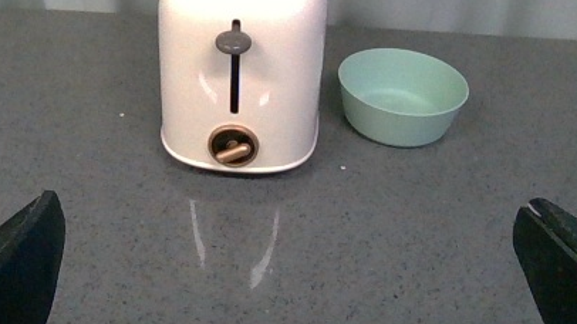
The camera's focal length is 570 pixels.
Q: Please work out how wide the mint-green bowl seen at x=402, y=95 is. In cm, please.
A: ~11.6 cm
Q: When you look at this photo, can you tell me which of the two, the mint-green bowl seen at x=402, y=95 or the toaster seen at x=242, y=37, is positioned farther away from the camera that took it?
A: The mint-green bowl
